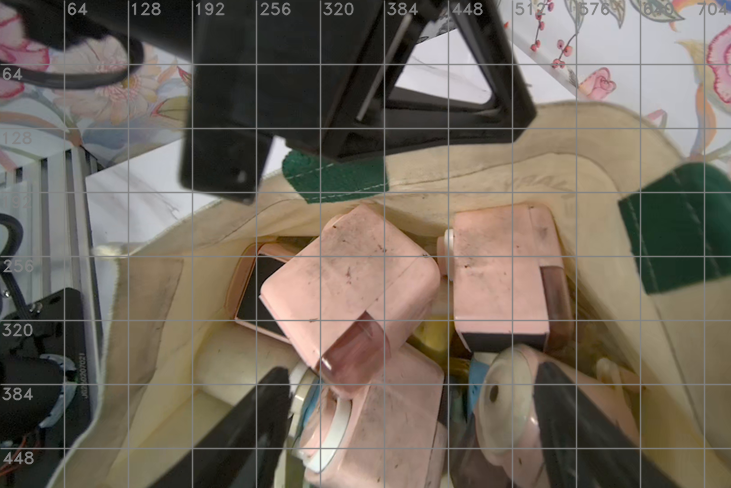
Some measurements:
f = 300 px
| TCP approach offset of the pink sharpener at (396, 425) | 1.5 inches. |
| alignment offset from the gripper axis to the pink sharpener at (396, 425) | 0.3 inches left, 3.2 inches down. |
